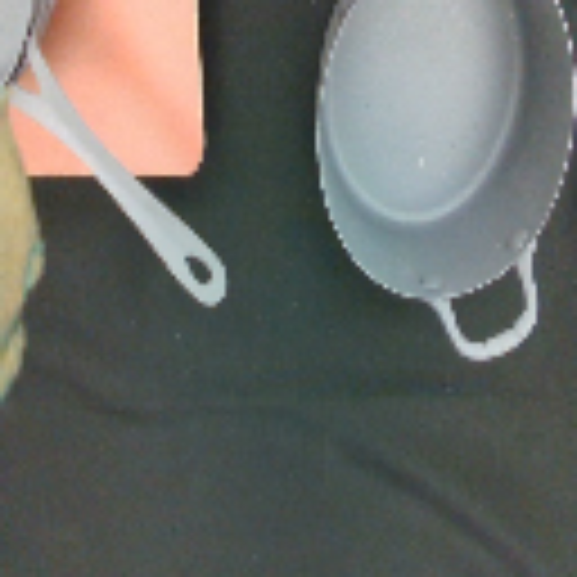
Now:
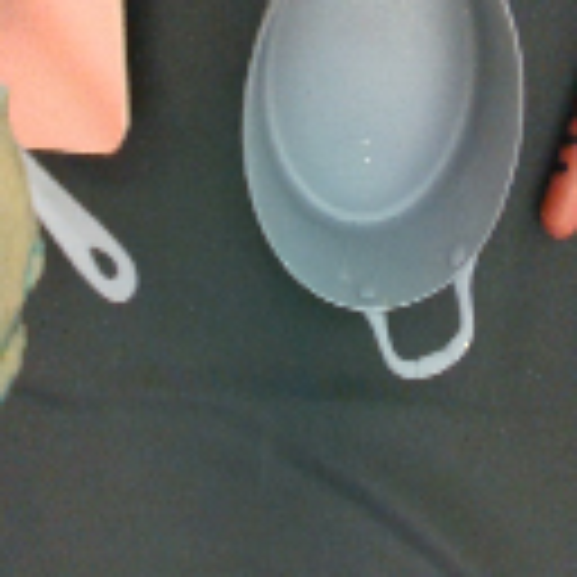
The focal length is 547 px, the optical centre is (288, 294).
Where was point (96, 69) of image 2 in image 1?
[180, 98]
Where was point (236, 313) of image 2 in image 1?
[300, 317]
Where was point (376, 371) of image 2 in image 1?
[433, 365]
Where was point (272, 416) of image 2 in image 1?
[335, 416]
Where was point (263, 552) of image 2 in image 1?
[328, 551]
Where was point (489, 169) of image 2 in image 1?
[542, 158]
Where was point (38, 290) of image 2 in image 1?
[118, 309]
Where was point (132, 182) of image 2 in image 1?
[205, 201]
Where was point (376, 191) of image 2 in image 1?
[431, 191]
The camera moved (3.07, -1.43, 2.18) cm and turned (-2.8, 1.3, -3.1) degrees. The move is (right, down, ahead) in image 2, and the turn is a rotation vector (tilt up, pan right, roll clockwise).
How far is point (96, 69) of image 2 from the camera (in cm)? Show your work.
Match in image 1: (180, 98)
Lens distortion: small, but non-square pixels can throw off triangulation
Depth by eye ≈ 25.3 cm
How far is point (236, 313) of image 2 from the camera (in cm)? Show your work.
Match in image 1: (300, 317)
Lens distortion: small
With the camera's turn undone = (300, 317) rotated by (2.8, -1.3, 3.1) degrees = (287, 291)
Disparity in x = 287 - 236 = 51 px
Pixels from centre = 287 - 288 = -1 px
Depth = (focal length × move right - pixels from centre × move ahead) / disparity = (547 × 3.07 - (-1) × 2.18) / 51 = (1679.29 - (-2.18)) / 51 = 1681.47 / 51 = 33.0 cm
